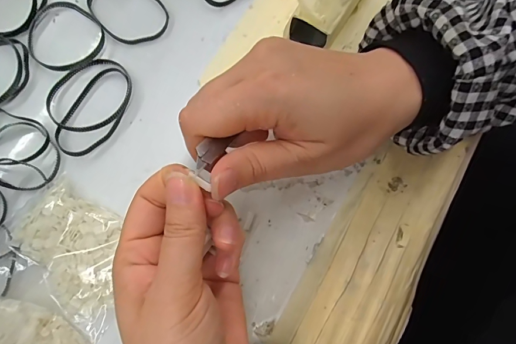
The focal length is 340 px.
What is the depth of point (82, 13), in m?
0.26
